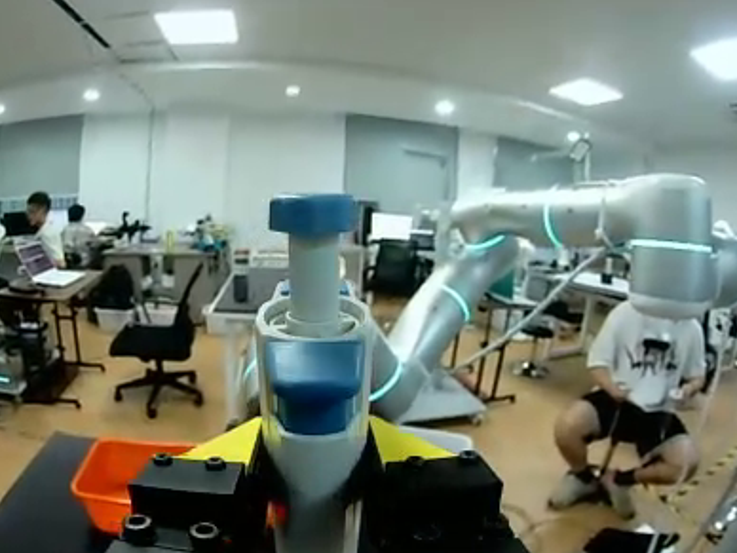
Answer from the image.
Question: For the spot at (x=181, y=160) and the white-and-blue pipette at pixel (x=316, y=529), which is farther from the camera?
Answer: spot at (x=181, y=160)

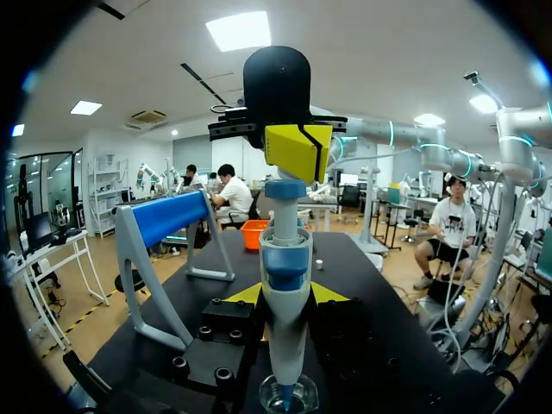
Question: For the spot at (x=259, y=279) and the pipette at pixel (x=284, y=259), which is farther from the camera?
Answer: spot at (x=259, y=279)

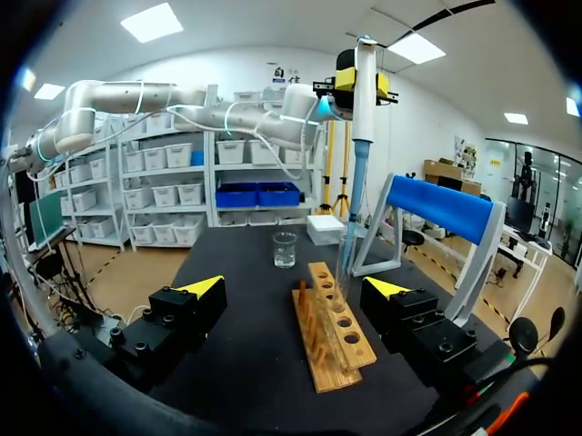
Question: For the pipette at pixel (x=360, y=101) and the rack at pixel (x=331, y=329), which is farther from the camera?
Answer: rack

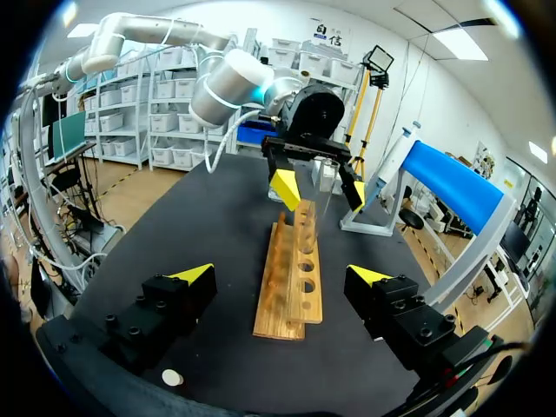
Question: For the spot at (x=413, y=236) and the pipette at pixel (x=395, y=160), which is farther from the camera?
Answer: spot at (x=413, y=236)

